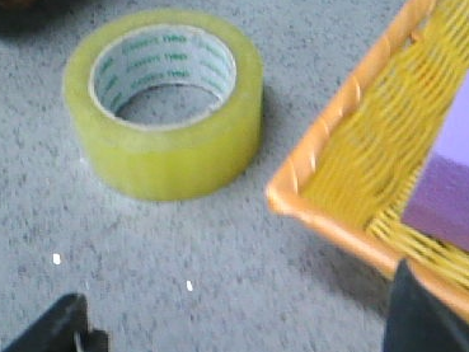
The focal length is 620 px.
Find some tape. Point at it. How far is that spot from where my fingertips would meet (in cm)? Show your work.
Where the fingertips would meet: at (244, 334), depth ≈ 11.7 cm
Tape: at (149, 50), depth ≈ 38.4 cm
Forward = object depth - fingertip depth = 38.4 - 11.7 = 26.7 cm
Right of the fingertips ≈ -5.2 cm
Down from the fingertips ≈ -10.1 cm
Distance = sqrt(forward^2 + right^2 + down^2) = sqrt(26.7^2 + (-5.2)^2 + (-10.1)^2) = 29.0 cm
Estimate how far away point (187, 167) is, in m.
0.331
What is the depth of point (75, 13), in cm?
45.1
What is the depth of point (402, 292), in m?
0.107
